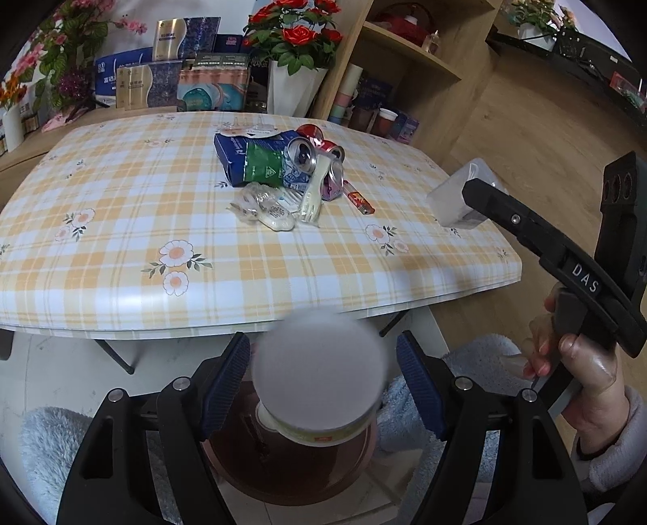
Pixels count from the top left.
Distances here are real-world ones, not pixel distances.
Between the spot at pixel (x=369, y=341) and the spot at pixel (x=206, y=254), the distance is twenty centimetres.
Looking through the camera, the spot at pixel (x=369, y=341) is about eleven centimetres away.
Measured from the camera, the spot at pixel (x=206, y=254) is twenty-four centimetres away.
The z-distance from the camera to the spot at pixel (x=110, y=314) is seventeen centimetres.
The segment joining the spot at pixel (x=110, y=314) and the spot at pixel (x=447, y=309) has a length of one hundred one centimetres.
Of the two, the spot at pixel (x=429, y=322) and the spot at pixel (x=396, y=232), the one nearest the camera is the spot at pixel (x=396, y=232).
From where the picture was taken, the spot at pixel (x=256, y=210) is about twenty-eight centimetres away.
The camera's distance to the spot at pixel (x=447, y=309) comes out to eighty-nine centimetres.
